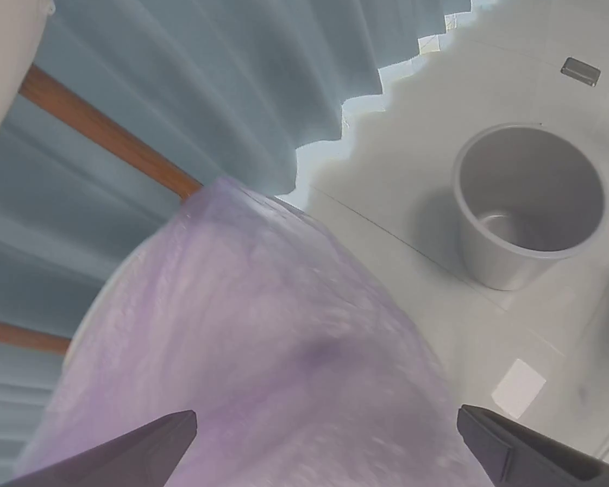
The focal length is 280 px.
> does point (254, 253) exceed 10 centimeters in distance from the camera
Yep
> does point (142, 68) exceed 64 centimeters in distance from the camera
Nope
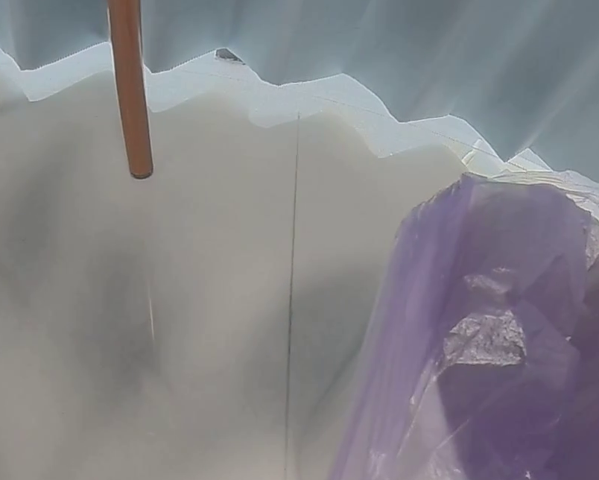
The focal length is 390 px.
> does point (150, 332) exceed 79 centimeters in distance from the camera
Nope
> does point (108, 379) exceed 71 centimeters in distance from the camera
Nope
